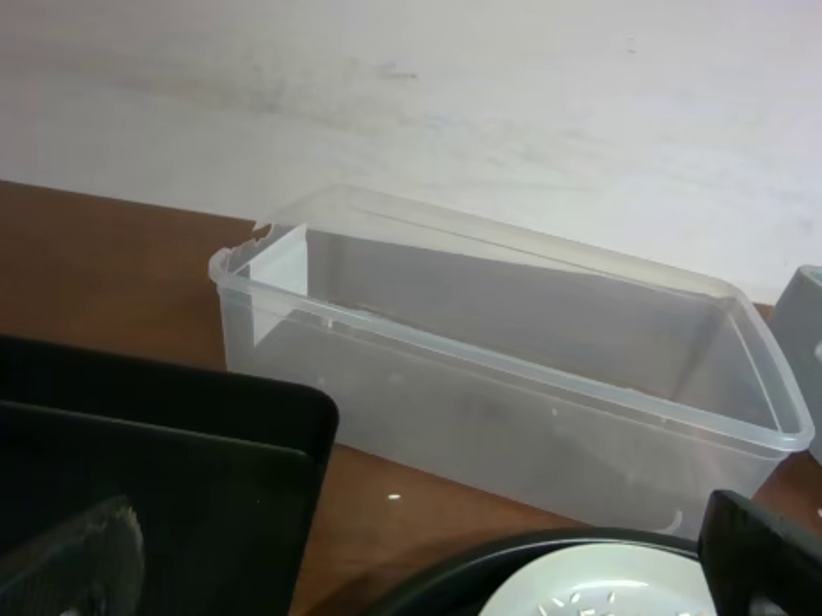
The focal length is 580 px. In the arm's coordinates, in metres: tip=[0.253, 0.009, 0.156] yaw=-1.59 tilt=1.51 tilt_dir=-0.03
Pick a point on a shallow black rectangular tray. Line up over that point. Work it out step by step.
Shallow black rectangular tray: pixel (68, 464)
Going straight down, the gripper lands: below the image
Error right in the image ≈ -0.158 m
Error up in the image ≈ 0.152 m
Image right, in the arm's axes = (cos(yaw), sin(yaw)) = (cos(-1.59), sin(-1.59)) = (-0.019, -1.000)
Image up, in the arm's axes = (-sin(yaw), cos(yaw)) = (1.000, -0.019)
Move = error right · image right + error up · image up = -0.158 · (-0.019, -1.000) + 0.152 · (1.000, -0.019) = (0.155, 0.155) m
New position = tip + move = (0.253, 0.009) + (0.155, 0.155) = (0.408, 0.164) m
Distance to move = √(0.155² + 0.155²) = 0.219 m
Lined up already (within 0.02 m)? 0.219 ≥ 0.02, so no
